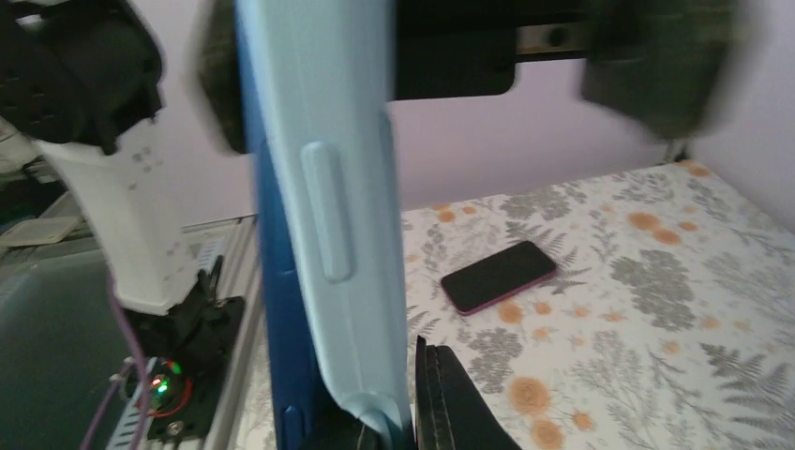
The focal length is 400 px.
Q: With the camera held level facing north, which way from centre lies the phone, west or east?
A: east
Q: Turning the picture 90 degrees clockwise into portrait, which half would hold the phone, the top or bottom?
A: bottom
